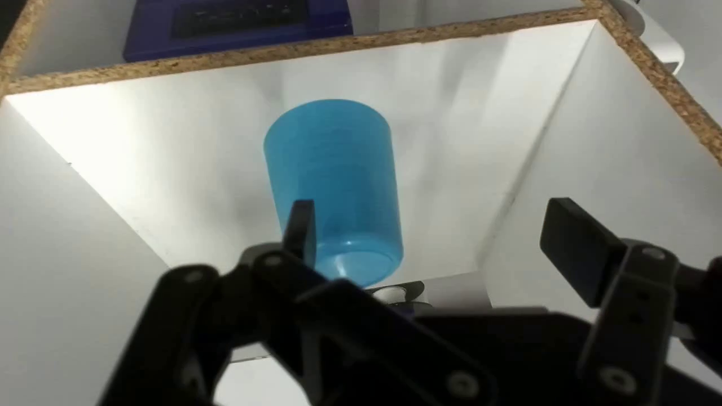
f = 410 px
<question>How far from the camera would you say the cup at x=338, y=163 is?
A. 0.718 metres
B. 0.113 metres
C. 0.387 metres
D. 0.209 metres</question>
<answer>D</answer>
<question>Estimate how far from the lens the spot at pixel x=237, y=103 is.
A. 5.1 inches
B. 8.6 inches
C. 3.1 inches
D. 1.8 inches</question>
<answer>B</answer>
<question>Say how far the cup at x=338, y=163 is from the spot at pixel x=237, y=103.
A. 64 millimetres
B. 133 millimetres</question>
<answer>A</answer>
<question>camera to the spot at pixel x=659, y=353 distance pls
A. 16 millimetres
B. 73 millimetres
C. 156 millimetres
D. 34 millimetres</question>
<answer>B</answer>
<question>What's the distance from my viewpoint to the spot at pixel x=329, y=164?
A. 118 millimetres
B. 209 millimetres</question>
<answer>B</answer>
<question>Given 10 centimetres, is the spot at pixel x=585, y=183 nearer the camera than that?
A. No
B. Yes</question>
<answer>A</answer>
